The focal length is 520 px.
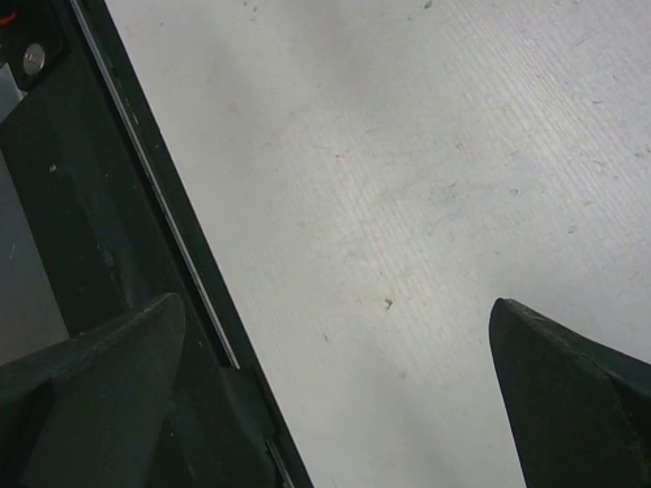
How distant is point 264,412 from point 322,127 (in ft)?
0.68

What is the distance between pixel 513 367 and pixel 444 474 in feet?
0.68

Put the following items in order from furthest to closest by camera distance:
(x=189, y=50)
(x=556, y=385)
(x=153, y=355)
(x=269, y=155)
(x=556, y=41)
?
(x=189, y=50)
(x=269, y=155)
(x=556, y=41)
(x=153, y=355)
(x=556, y=385)

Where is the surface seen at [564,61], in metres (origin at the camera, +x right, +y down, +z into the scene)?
(0.135, -0.103, 0.283)

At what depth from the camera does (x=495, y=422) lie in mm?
291

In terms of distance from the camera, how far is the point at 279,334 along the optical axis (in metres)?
0.36

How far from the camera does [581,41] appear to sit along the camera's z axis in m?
0.28

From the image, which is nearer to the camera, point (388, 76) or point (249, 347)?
point (388, 76)

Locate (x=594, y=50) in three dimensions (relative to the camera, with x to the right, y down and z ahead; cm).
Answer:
(14.8, -10.7, 27.6)

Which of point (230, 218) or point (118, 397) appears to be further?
point (230, 218)

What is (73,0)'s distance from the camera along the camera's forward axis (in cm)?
47.5

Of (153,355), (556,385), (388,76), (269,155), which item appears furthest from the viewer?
(269,155)

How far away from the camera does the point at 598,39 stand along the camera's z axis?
27.5 cm

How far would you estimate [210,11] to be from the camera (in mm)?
399

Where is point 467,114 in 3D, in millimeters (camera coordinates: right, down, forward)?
(86, -78, 306)

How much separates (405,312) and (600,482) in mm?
234

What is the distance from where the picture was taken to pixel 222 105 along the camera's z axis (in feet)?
1.28

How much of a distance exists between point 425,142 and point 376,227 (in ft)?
0.20

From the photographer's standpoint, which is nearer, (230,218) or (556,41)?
(556,41)

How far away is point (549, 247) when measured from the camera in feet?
0.93

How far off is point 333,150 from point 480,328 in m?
0.15

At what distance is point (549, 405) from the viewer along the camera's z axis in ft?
0.34

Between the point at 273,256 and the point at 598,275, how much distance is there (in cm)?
20.6
